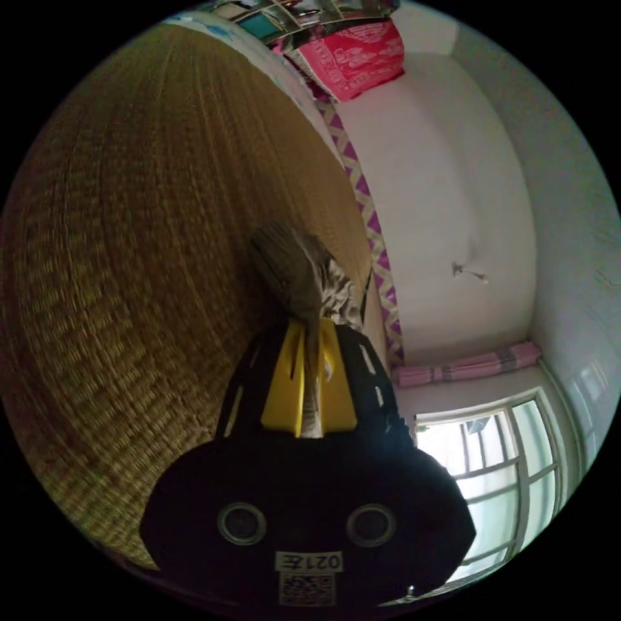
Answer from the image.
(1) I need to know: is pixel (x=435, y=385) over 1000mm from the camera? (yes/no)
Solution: yes
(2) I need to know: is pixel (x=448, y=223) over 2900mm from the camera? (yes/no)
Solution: no
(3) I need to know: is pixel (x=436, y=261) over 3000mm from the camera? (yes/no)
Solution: no
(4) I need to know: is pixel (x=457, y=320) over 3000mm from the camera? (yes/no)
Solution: no
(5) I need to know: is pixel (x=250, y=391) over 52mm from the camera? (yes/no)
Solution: yes
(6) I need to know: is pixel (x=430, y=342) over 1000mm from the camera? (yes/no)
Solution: yes
